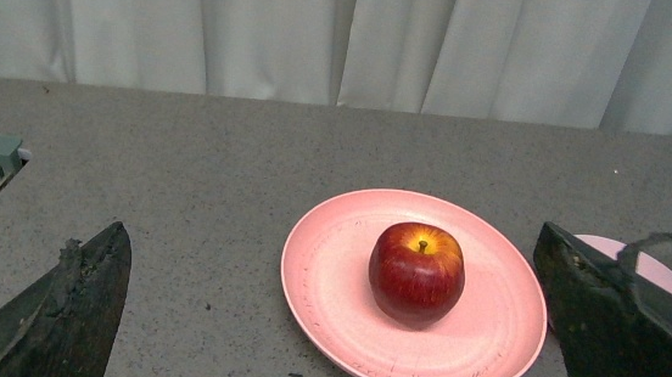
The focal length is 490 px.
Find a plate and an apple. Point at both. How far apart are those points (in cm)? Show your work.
Plate: pixel (485, 343), depth ≈ 40.0 cm
Apple: pixel (418, 263), depth ≈ 37.6 cm
Gap in the image plane ≈ 9.6 cm
Depth gap = 40.0 - 37.6 = 2.4 cm
Distance = √(gap in the image plane² + depth gap²) = √(9.6² + 2.4²) = 9.9 cm
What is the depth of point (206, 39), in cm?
70.8
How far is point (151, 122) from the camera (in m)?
0.679
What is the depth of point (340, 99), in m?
0.735
